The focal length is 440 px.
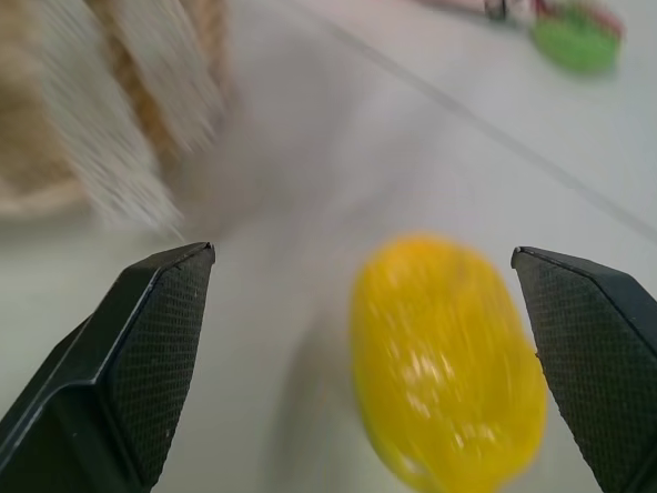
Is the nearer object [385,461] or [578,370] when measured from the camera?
[578,370]

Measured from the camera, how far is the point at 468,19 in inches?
12.21

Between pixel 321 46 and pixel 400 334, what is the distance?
202 millimetres

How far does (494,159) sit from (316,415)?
0.161 meters

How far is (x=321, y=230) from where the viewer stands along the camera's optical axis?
0.587 ft

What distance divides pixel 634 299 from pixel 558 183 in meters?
0.174

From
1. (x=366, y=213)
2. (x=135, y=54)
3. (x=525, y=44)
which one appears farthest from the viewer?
(x=525, y=44)

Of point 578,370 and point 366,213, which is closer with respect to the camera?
point 578,370

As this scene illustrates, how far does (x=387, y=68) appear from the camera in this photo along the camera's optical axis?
10.24 inches

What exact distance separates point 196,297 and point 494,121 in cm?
21.4

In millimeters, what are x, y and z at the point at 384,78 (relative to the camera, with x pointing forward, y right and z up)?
(253, 33, 98)

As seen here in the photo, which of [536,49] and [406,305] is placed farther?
[536,49]

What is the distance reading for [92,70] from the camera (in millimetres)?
112

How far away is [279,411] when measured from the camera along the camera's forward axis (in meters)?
0.134

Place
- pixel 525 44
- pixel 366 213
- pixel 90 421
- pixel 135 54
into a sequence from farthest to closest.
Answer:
1. pixel 525 44
2. pixel 366 213
3. pixel 135 54
4. pixel 90 421

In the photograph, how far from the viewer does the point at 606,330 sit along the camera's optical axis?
70 mm

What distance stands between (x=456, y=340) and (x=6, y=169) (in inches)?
5.40

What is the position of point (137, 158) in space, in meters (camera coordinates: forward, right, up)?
(0.131, -0.058, 0.027)

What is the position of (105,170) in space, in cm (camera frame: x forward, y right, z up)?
(12.8, -6.6, 2.3)

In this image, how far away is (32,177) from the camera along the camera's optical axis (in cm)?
12.9

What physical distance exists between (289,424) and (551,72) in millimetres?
283

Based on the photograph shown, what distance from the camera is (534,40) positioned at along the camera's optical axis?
0.995ft

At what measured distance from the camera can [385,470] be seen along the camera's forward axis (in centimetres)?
13.0
